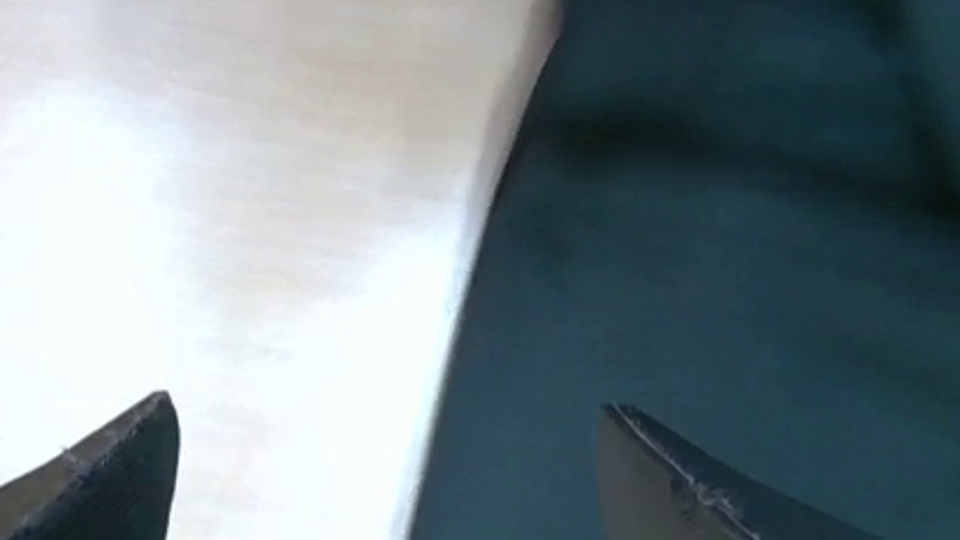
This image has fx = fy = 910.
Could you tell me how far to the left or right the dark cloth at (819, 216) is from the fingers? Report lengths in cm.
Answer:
right 9.7 cm
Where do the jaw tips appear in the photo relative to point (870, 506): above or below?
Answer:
above
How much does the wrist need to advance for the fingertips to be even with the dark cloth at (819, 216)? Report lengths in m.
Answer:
0.066 m
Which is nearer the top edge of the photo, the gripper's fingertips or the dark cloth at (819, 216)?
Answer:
the dark cloth at (819, 216)
